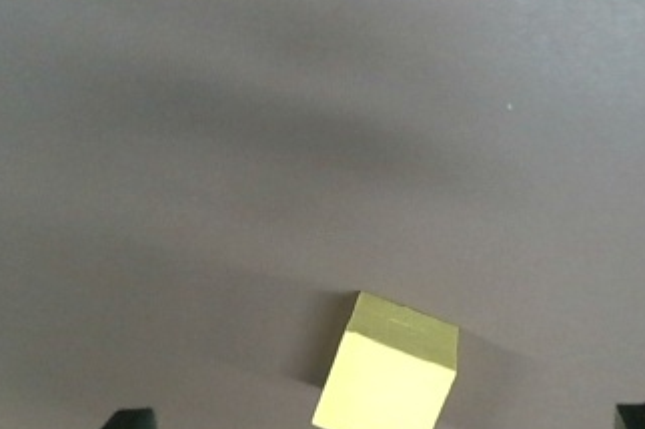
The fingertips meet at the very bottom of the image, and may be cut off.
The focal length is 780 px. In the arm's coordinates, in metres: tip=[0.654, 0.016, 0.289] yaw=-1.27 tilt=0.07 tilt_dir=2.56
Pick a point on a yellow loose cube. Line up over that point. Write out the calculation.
Yellow loose cube: at (385, 377)
Spot straight below the gripper: (444, 155)
Offset right in the image ≈ -0.031 m
Offset up in the image ≈ -0.110 m
Image right, in the arm's axes = (cos(yaw), sin(yaw)) = (cos(-1.27), sin(-1.27)) = (0.296, -0.955)
Image up, in the arm's axes = (-sin(yaw), cos(yaw)) = (0.955, 0.296)
Move = offset right × image right + offset up × image up = -0.031 × (0.296, -0.955) + (-0.110) × (0.955, 0.296) = (-0.114, -0.003) m
Target = tip + move = (0.654, 0.016) + (-0.114, -0.003) = (0.540, 0.013) m
Length of the move = √((-0.114)² + (-0.003)²) = 0.114 m
Lined up to begin with (within 0.02 m)? 0.114 ≥ 0.02, so no
